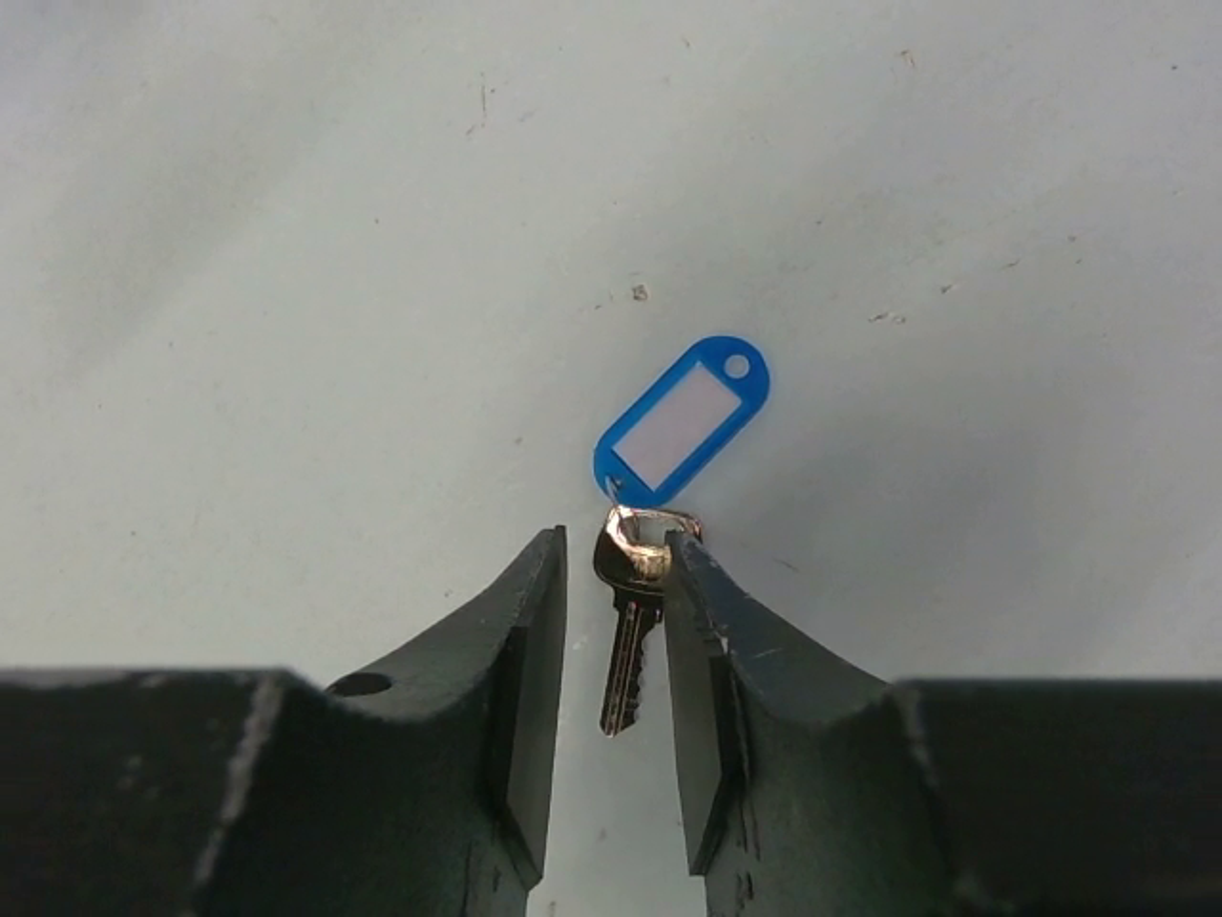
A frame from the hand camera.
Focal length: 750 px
Please tell me the depth of the blue tag as seen from the camera. In cm, please. 17.7
Please tell me the depth of the key at (631, 549) as seen from the camera. In cm, please. 17.2
Along whichever side is longest, how long is the blue tag, in cm? 4.8
